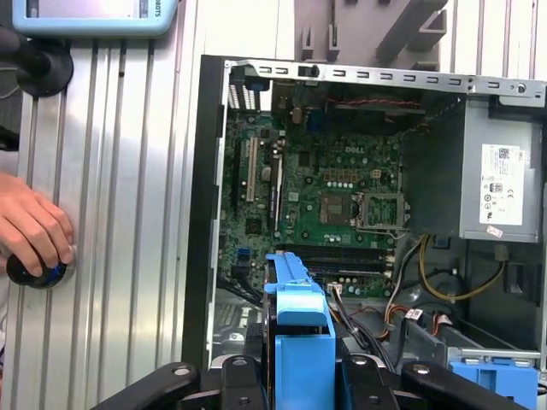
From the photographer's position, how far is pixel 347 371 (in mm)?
105

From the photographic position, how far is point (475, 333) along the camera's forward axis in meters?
0.39

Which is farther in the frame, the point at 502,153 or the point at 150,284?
the point at 150,284

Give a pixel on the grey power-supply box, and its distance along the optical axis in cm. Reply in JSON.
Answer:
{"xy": [505, 184], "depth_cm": 32.8}

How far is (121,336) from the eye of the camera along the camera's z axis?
476 mm

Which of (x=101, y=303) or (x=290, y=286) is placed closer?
(x=290, y=286)

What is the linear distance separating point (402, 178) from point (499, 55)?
24.3cm

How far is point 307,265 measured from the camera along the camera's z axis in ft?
1.49

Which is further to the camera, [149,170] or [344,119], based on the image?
[149,170]

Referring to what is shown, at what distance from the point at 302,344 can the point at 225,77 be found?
0.871ft

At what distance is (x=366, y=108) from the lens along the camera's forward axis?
1.076ft

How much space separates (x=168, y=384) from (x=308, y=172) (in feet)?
1.28

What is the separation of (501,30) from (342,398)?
601 mm

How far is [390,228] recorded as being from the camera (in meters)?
0.45

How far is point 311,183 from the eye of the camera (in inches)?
18.28

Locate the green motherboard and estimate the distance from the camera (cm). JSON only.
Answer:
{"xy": [334, 201], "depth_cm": 46.4}

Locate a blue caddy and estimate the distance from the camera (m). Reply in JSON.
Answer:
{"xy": [496, 377], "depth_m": 0.312}

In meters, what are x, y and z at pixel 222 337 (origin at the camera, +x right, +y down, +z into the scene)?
(-0.047, 0.123, 0.323)

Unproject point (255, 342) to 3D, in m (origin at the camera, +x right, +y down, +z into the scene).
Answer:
(-0.006, 0.053, 0.133)

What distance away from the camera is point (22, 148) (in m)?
0.48
